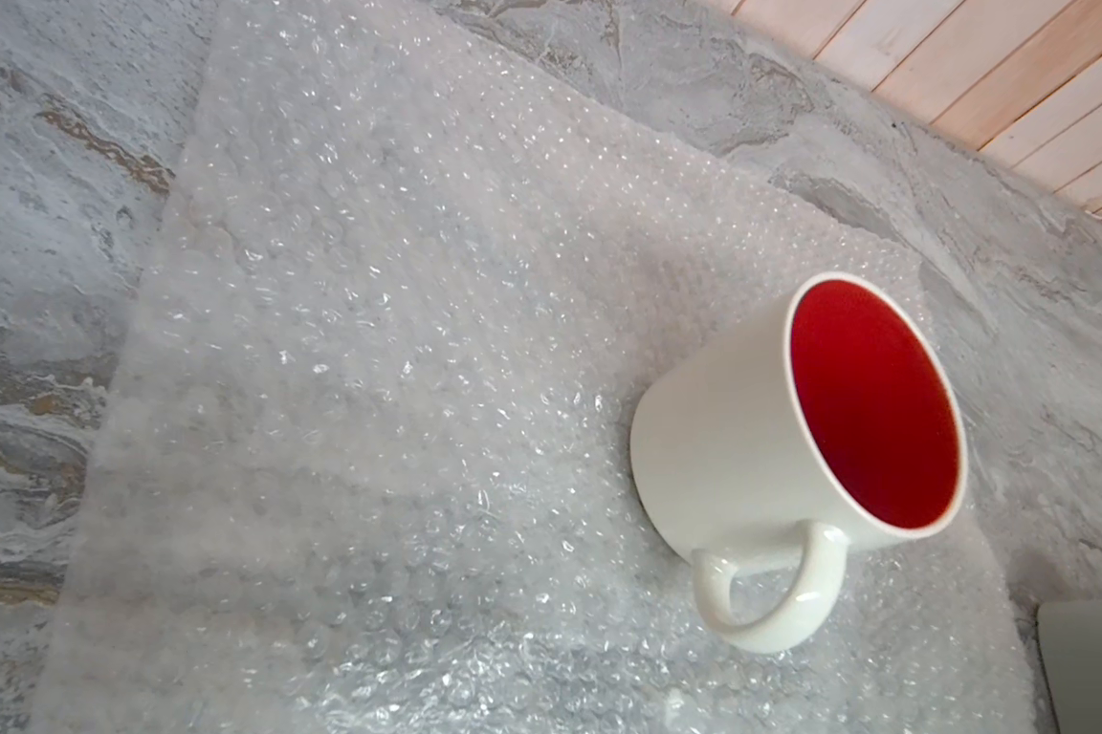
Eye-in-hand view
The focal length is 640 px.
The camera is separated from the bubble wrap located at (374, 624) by 19.3cm.
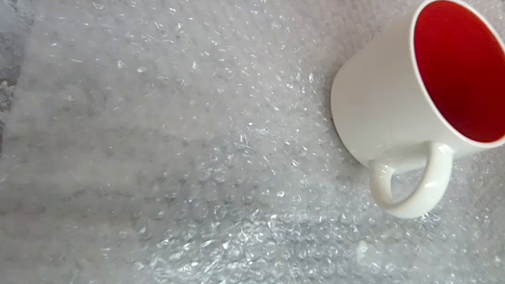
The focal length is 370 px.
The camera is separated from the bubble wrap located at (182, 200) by 19.4cm.
